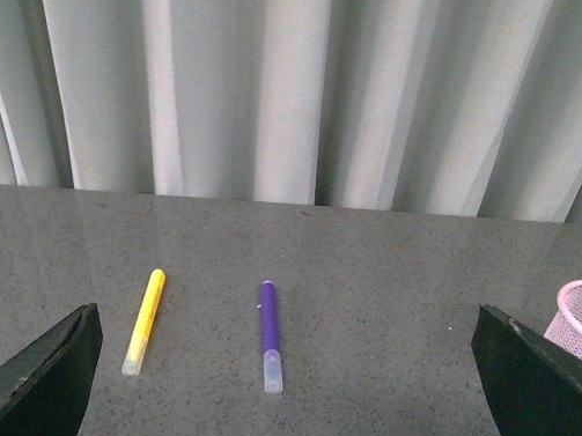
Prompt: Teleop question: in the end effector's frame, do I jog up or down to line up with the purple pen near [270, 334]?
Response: Down.

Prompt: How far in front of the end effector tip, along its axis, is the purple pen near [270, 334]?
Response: About 9.7 inches.

